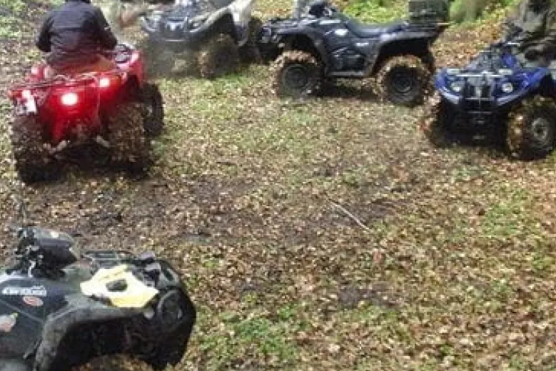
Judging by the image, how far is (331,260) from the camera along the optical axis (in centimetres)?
718

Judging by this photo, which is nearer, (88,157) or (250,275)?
(250,275)

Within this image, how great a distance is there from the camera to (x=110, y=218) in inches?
305

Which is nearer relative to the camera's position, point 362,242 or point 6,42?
point 362,242

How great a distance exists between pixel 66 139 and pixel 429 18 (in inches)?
189

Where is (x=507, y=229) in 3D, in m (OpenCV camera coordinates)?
(1.90, 0.36, 7.68)

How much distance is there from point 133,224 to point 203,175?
1278 millimetres

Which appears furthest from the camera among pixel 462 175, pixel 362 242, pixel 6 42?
pixel 6 42

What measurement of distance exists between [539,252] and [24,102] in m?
4.66

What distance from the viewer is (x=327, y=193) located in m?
8.39

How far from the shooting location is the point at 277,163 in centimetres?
909

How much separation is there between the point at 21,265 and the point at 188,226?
298 cm

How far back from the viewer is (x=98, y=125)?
27.2ft

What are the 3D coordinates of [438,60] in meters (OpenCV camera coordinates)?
(2.13, -1.68, 12.07)

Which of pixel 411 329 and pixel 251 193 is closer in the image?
pixel 411 329

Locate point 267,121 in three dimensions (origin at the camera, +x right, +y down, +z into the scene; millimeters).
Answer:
(-130, -747, 10347)

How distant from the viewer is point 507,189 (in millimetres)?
8493

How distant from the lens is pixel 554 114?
29.7 feet

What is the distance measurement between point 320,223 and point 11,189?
299cm

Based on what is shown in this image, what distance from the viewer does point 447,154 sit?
370 inches

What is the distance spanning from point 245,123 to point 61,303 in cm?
588

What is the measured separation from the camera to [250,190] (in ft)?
27.6

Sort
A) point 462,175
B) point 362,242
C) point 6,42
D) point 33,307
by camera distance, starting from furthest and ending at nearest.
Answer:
1. point 6,42
2. point 462,175
3. point 362,242
4. point 33,307
